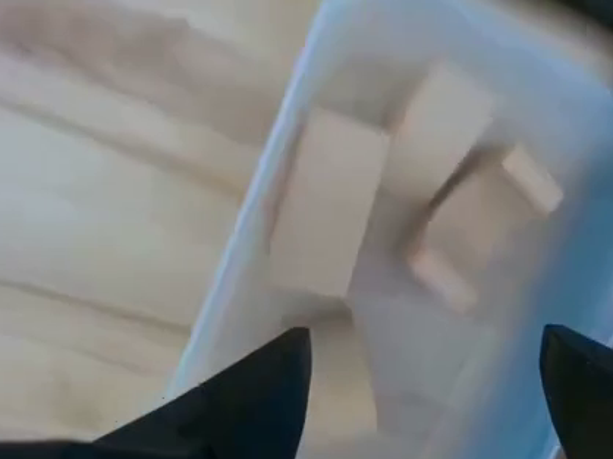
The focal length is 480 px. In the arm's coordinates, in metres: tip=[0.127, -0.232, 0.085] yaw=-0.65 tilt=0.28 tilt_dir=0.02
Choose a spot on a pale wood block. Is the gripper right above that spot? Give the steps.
Pale wood block: at (327, 200)
Going straight down, the gripper lands at: (353, 267)
Gap right in the picture ≈ -0.014 m
Gap up in the picture ≈ 0.031 m
Picture right, in the arm's axes = (cos(yaw), sin(yaw)) = (cos(-0.65), sin(-0.65)) = (0.796, -0.605)
Picture up, in the arm's axes = (-sin(yaw), cos(yaw)) = (0.605, 0.796)
Move = gap right × picture right + gap up × picture up = -0.014 × (0.796, -0.605) + 0.031 × (0.605, 0.796) = (0.008, 0.033) m
New position = tip + move = (0.127, -0.232) + (0.008, 0.033) = (0.135, -0.199) m
Distance to move = √(0.008² + 0.033²) = 0.034 m
Lined up (within 0.02 m)? 0.034 ≥ 0.02, so no
